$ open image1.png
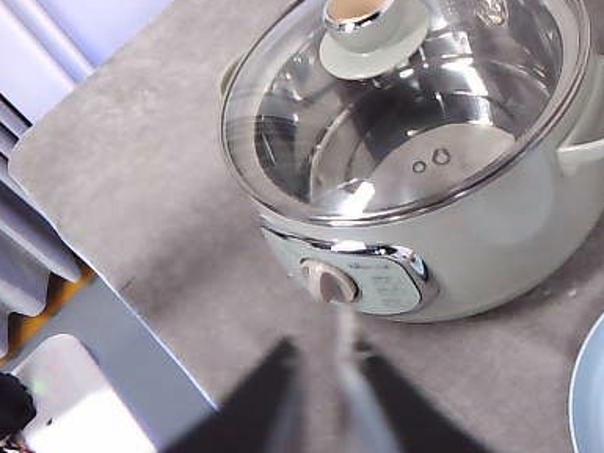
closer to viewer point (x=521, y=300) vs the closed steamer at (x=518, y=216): the closed steamer at (x=518, y=216)
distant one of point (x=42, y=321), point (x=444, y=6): point (x=42, y=321)
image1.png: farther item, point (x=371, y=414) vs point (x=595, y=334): point (x=595, y=334)
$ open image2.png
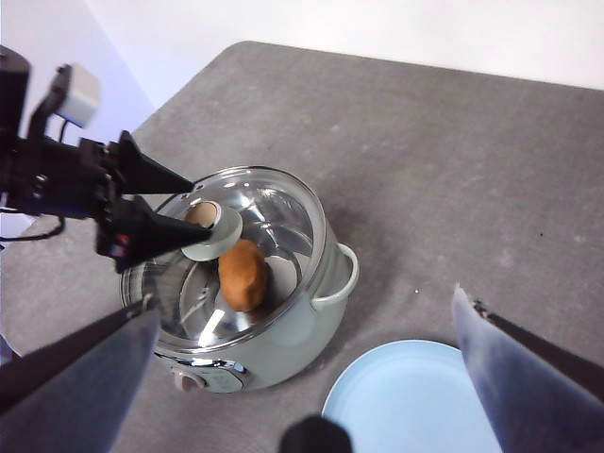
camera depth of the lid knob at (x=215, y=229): 45 cm
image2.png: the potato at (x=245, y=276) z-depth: 48 cm
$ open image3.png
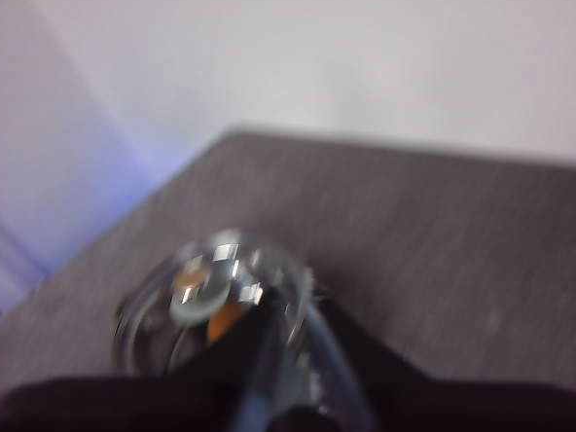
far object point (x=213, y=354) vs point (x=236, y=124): point (x=236, y=124)
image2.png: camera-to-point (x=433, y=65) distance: 79 cm
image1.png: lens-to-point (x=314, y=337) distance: 52 cm
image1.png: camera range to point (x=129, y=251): 66 cm
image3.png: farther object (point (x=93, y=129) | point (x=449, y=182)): point (x=93, y=129)
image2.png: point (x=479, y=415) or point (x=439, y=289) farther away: point (x=439, y=289)
